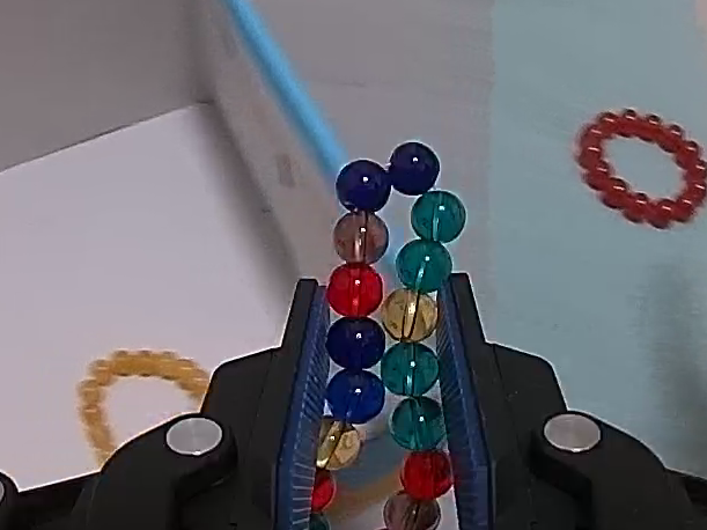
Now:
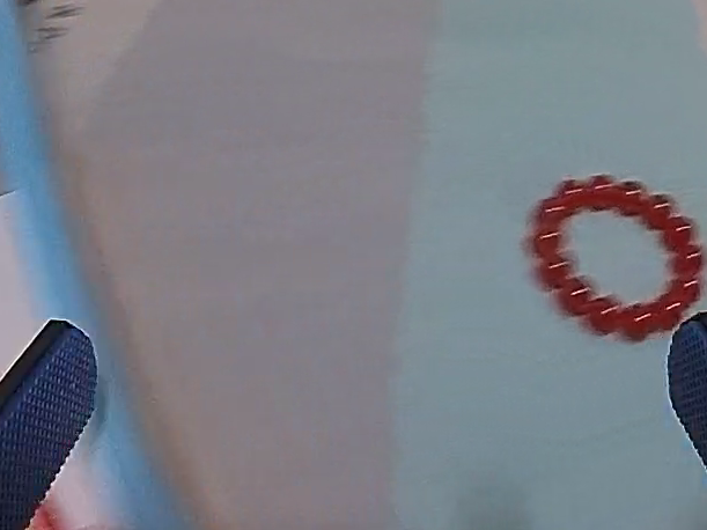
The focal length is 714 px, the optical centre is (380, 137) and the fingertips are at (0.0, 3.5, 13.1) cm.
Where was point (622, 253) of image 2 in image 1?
[647, 166]
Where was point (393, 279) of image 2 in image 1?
[480, 180]
